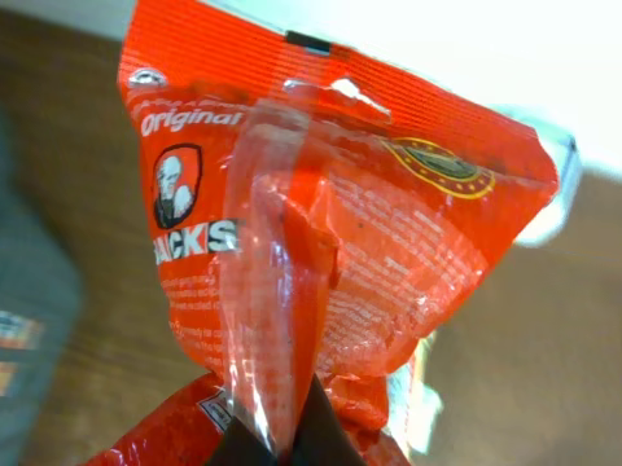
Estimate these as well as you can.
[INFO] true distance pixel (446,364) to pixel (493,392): 6 centimeters
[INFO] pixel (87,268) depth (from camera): 47 centimeters
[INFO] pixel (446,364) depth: 49 centimeters
